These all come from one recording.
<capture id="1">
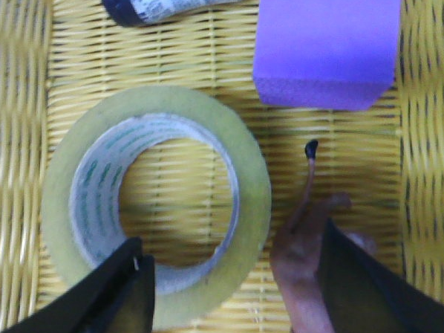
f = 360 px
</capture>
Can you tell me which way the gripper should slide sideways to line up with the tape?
Left
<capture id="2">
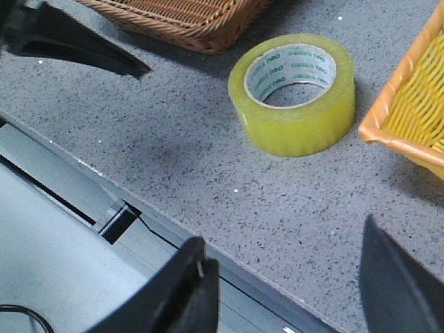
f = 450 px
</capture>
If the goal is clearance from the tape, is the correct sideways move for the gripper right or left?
Left
